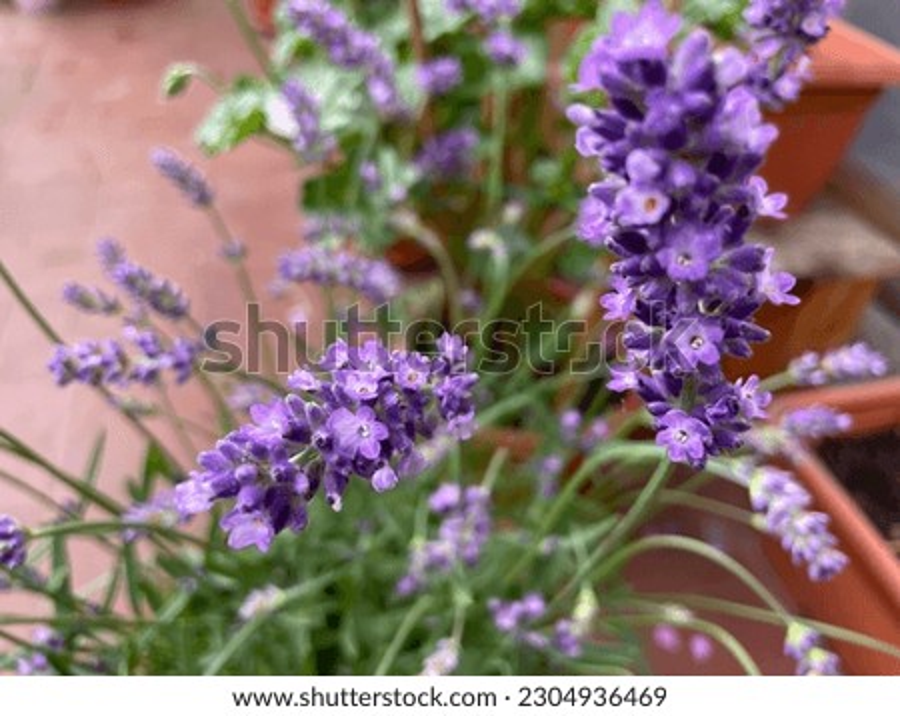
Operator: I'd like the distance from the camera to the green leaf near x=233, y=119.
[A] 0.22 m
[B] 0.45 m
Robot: [B]
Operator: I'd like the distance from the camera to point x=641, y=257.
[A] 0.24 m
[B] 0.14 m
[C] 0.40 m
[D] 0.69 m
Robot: [A]
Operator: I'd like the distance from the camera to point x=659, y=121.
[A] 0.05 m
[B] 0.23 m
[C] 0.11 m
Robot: [B]
